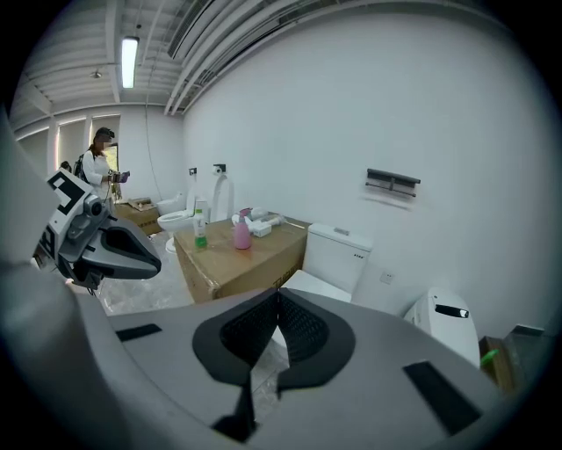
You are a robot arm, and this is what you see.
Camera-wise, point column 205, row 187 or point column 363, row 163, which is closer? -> Point column 363, row 163.
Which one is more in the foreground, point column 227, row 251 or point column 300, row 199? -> Point column 227, row 251.
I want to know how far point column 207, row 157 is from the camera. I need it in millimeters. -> 1860mm.
